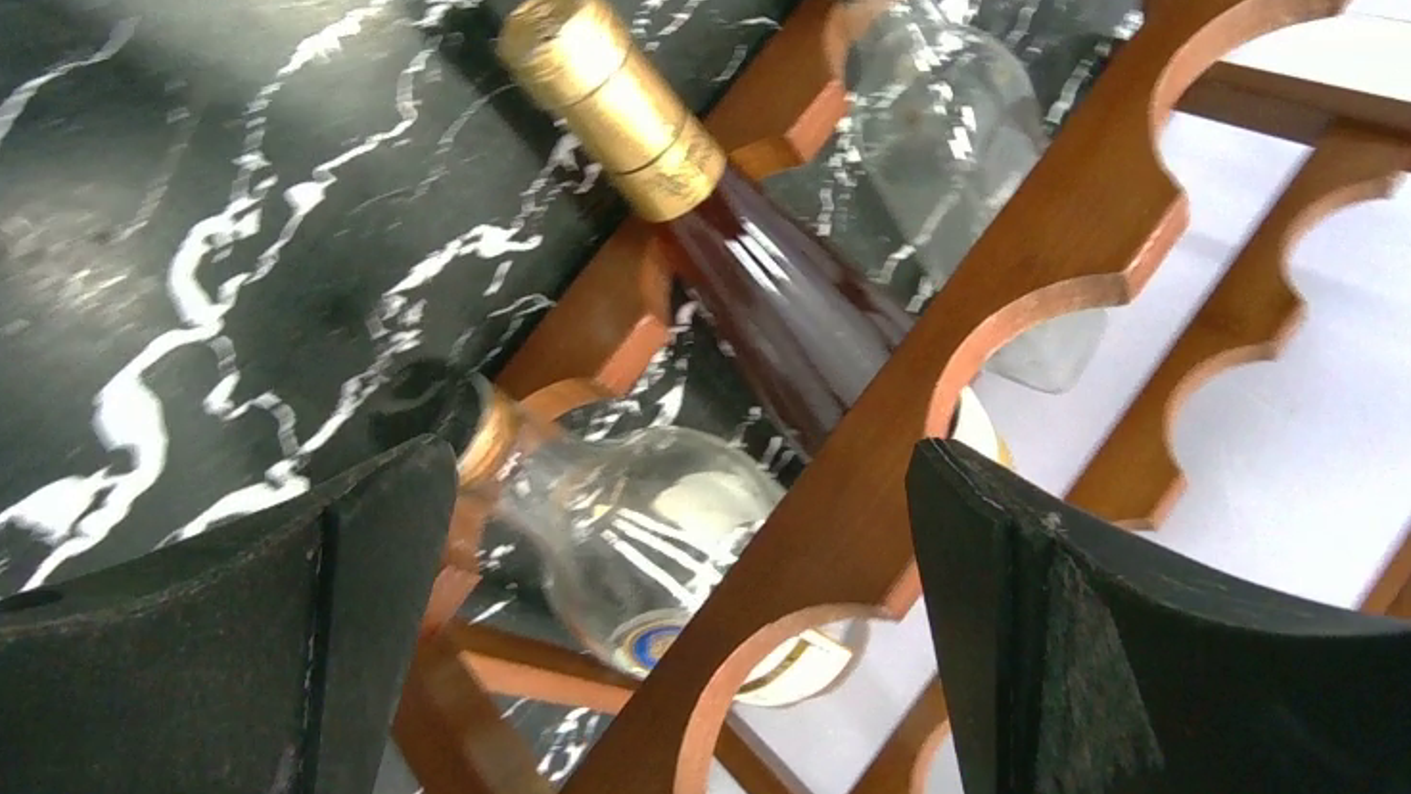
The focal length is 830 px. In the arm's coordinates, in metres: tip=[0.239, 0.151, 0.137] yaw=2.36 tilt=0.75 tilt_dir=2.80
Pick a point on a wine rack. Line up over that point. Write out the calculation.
Wine rack: pixel (1043, 280)
Where the gripper would land: (393, 229)
Error right in the picture ≈ 0.104 m
Error up in the picture ≈ 0.003 m
Picture right, in the arm's axes = (cos(yaw), sin(yaw)) = (cos(2.36), sin(2.36)) = (-0.710, 0.704)
Picture up, in the arm's axes = (-sin(yaw), cos(yaw)) = (-0.704, -0.710)
Move = error right × picture right + error up × picture up = 0.104 × (-0.710, 0.704) + 0.003 × (-0.704, -0.710) = (-0.076, 0.071) m
Target = tip + move = (0.239, 0.151) + (-0.076, 0.071) = (0.163, 0.222) m
Length of the move = √((-0.076)² + 0.071²) = 0.104 m
Lined up before the move (within 0.02 m)? 0.104 ≥ 0.02, so no
